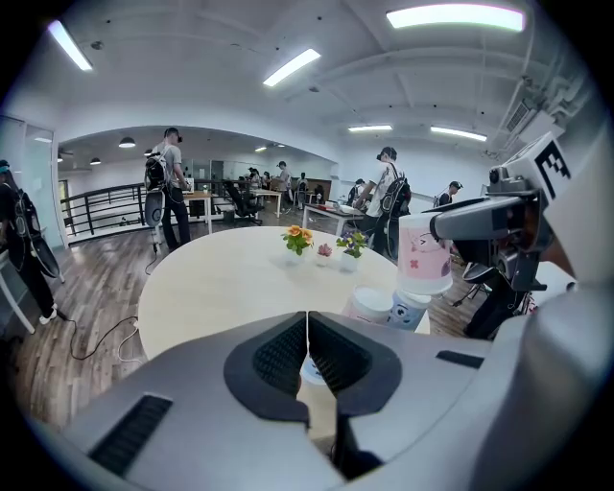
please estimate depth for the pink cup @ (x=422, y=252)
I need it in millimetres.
about 128mm
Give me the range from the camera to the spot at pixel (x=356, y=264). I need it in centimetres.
about 52.2cm
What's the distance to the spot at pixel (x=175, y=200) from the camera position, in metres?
about 1.430m
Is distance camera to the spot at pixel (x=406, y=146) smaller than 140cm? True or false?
false
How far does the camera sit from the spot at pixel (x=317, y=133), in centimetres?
about 407.0cm
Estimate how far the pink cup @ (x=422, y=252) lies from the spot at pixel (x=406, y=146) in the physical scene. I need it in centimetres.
about 522.2cm
